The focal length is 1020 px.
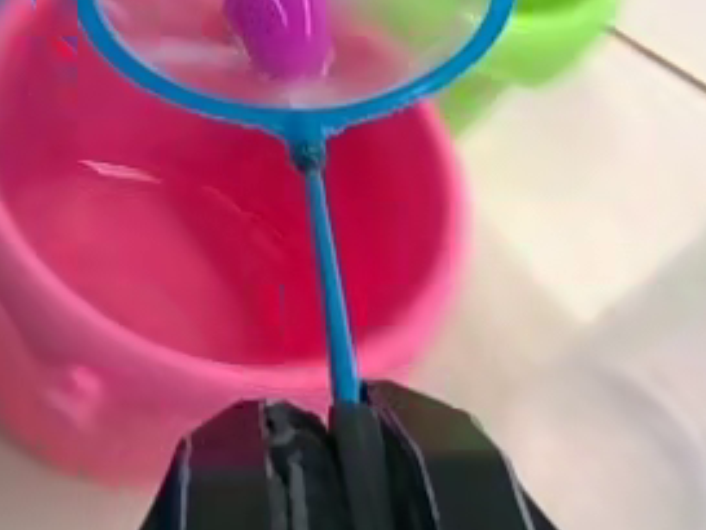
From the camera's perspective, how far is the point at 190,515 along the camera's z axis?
0.07m

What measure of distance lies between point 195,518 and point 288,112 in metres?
0.11

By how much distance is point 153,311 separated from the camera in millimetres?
261

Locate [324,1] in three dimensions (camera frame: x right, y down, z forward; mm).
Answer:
(-5, -45, 178)

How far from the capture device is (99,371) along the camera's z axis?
0.19 metres

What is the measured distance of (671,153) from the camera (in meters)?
0.40

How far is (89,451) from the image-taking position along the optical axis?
0.23 meters

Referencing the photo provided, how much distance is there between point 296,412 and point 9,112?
0.17 metres

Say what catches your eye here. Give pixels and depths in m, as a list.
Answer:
- magenta fish (280,3): 0.177 m

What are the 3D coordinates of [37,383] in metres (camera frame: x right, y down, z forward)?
(-0.071, 0.027, 0.220)

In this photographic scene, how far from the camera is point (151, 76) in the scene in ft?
0.54

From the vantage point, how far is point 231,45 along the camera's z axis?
176 millimetres

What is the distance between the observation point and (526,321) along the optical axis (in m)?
0.32
